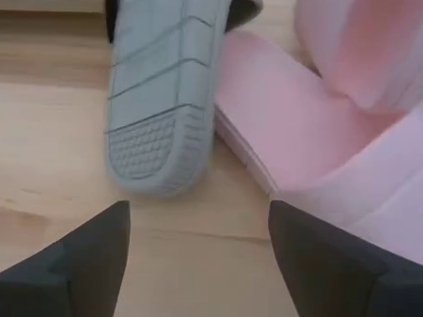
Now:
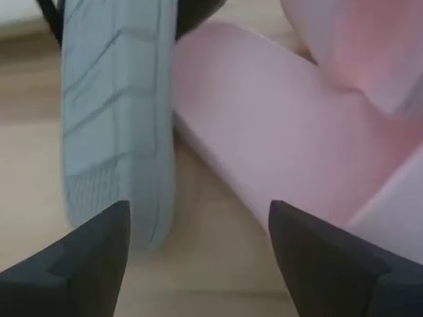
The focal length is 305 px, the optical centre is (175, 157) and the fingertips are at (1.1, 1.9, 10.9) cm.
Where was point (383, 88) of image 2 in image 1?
[365, 90]
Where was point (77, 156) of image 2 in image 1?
[126, 113]
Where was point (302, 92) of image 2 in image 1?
[303, 93]
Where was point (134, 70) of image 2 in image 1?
[198, 45]
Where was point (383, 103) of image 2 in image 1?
[363, 104]
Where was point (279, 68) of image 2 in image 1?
[288, 73]
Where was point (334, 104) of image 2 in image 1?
[328, 105]
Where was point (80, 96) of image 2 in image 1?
[133, 65]
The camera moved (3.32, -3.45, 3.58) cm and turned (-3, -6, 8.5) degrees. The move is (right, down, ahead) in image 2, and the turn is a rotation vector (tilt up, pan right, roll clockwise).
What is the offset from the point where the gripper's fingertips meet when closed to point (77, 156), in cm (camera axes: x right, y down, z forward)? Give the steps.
Match in image 1: (126, 113)
Lens distortion: small
Corrected for the turn = (126, 113) rotated by (3, 6, -8.5) degrees = (151, 103)
Parallax in x = 151 - 77 = 74 px
Pixels from centre = 151 - 175 = -24 px
Depth = (focal length × move right - pixels from centre × move ahead) / parallax = (305 × 3.32 - (-24) × 3.58) / 74 = (1012.6 - (-85.92)) / 74 = 1098.52 / 74 = 14.8 cm
Right of the camera = (x - centre x) × depth / focal length = (77 - 175) × 14.8 / 305 = -4.8 cm
Down from the camera = (y - centre y) × depth / focal length = (156 - 157) × 14.8 / 305 = 0.0 cm
From the fingertips = (right, down, depth) - fingertips = (-4.8, 0.0, 14.8) - (1.1, 1.9, 10.9) = (-5.9, -1.9, 3.9) cm
Is that point where the fingertips would close? no
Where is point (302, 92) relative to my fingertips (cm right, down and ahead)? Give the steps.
Match in image 1: (303, 93)
Lens distortion: small
Corrected for the turn = (303, 93) rotated by (3, 6, -8.5) degrees = (331, 50)
Parallax in y = 50 - 92 = -42 px
Pixels from centre = 50 - 157 = -107 px
Depth = (focal length × move down - pixels from centre × move ahead) / parallax = (305 × (-3.45) - (-107) × 3.58) / (-42) = (-1052.25 - (-383.06)) / (-42) = -669.19 / (-42) = 15.9 cm
Right of the camera = (x - centre x) × depth / focal length = (302 - 175) × 15.9 / 305 = 6.6 cm
Down from the camera = (y - centre y) × depth / focal length = (92 - 157) × 15.9 / 305 = -3.4 cm
From the fingertips = (right, down, depth) - fingertips = (6.6, -3.4, 15.9) - (1.1, 1.9, 10.9) = (5.5, -5.3, 5.0) cm
Is that point where the fingertips would close? no
